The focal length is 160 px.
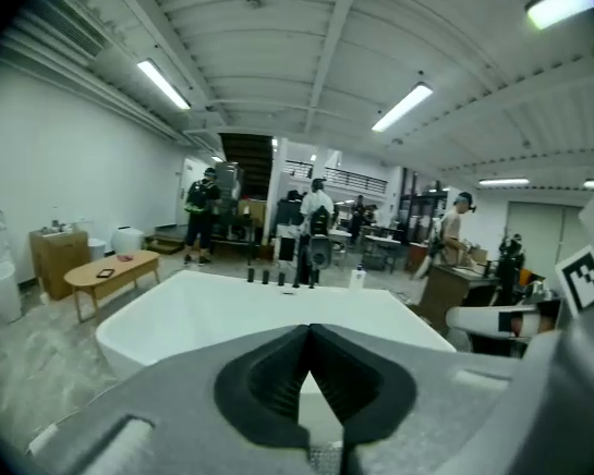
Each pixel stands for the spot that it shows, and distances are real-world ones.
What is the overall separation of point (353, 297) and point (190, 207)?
2.411 metres

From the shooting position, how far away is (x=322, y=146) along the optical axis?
10.488ft

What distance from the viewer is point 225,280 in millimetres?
996

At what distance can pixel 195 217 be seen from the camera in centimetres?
249.4

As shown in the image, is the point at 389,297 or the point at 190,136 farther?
the point at 190,136

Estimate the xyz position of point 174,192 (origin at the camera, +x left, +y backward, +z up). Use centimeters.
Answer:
(338.3, -398.3, 126.5)

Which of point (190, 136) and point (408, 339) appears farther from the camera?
point (190, 136)

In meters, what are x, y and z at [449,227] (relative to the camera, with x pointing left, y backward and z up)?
(-1.780, -1.477, 0.141)

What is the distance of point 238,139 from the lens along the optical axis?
11.778ft

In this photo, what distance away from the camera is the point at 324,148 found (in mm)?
3209

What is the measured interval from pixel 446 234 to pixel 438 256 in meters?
0.283

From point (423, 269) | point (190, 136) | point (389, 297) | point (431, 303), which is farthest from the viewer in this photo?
point (190, 136)

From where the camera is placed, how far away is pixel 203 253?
8.773ft

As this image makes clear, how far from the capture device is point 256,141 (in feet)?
11.977

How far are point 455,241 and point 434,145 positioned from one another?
2.414 metres

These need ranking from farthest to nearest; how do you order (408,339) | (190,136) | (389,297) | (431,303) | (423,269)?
1. (190,136)
2. (423,269)
3. (431,303)
4. (389,297)
5. (408,339)

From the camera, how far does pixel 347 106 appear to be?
7.254 feet

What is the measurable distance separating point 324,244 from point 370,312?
145.2 cm

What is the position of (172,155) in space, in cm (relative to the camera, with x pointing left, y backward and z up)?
(322.5, -351.6, 213.2)

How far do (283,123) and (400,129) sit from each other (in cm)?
229.0

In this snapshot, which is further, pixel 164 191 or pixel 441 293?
pixel 164 191

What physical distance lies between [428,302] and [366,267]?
7.691ft

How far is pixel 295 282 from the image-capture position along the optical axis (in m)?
1.065
